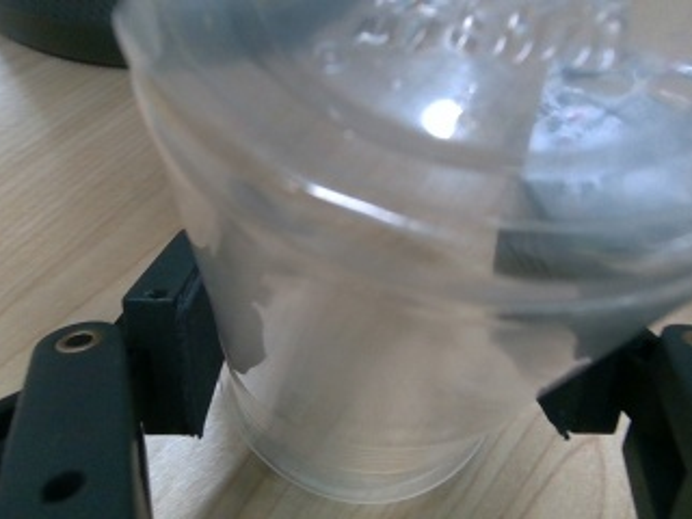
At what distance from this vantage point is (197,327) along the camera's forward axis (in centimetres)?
7.8

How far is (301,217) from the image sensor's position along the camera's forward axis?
0.12 metres

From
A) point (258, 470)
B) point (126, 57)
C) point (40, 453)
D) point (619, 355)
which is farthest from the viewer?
point (126, 57)

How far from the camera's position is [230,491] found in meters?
0.11

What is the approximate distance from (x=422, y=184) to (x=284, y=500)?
93 millimetres

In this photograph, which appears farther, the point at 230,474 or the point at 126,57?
the point at 126,57

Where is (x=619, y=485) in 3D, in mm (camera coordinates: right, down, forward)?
(65, 54, 113)

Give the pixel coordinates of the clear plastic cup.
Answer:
[386, 325]

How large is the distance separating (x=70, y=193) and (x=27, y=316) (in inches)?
1.57

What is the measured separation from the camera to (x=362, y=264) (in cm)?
10.9

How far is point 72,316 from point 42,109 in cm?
7.9

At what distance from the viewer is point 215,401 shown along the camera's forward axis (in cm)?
9.9

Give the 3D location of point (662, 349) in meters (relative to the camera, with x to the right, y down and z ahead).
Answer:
(0.047, 0.013, 0.070)

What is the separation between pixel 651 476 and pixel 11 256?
0.508 ft

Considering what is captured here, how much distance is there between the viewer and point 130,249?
0.437 ft

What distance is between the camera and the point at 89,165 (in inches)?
5.74

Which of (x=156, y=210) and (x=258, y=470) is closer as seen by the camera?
(x=258, y=470)

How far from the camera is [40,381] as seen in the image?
6.0 cm
